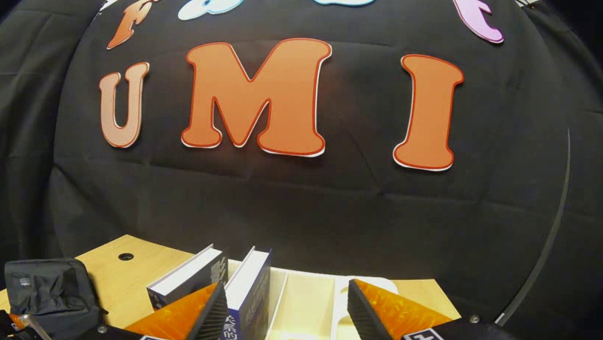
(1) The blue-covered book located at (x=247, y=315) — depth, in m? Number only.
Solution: 0.22
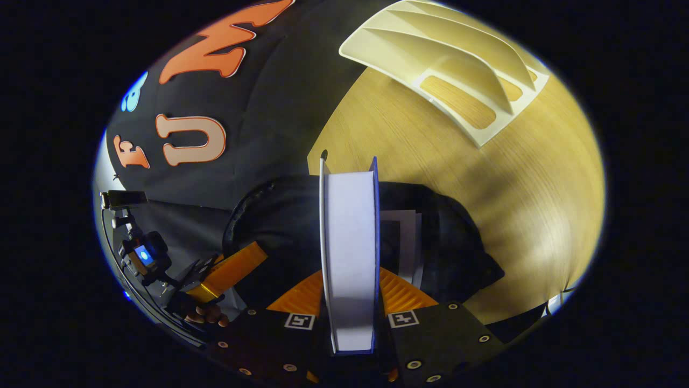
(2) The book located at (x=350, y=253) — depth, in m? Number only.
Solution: 0.10
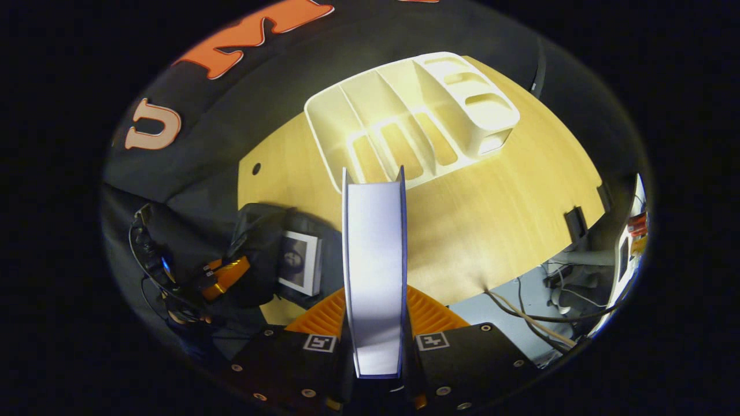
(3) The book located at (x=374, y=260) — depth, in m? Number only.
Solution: 0.10
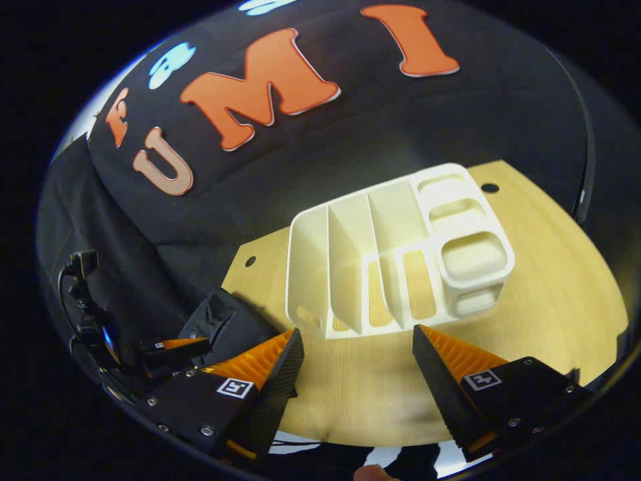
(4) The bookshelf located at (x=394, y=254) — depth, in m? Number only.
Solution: 0.45
